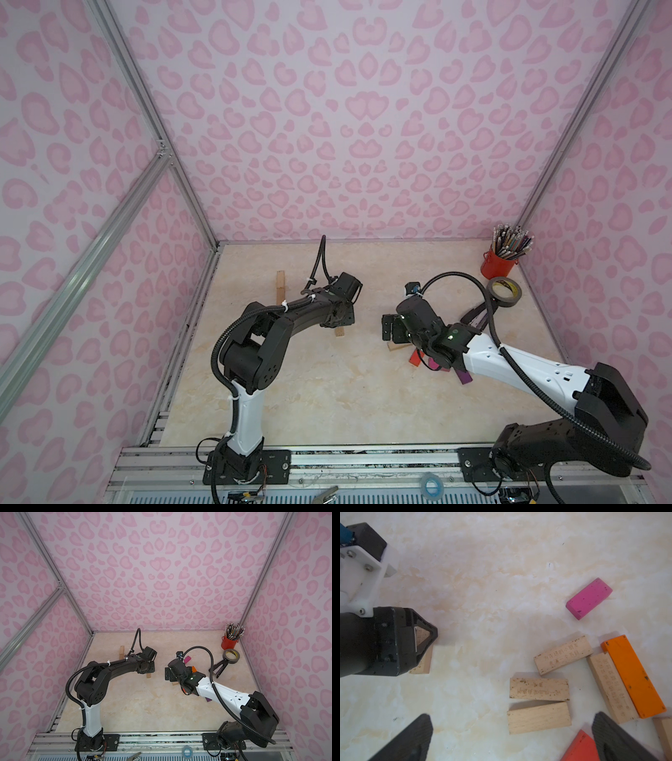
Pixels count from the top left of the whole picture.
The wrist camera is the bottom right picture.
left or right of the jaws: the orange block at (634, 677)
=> I'd say right.
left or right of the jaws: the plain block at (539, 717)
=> I'd say right.
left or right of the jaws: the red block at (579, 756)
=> I'd say right.
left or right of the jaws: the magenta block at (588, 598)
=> I'd say right.
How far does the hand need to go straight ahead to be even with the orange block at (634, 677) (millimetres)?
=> Around 92 millimetres to go.
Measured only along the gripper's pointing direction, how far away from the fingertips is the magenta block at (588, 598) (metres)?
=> Estimated 0.170 metres.
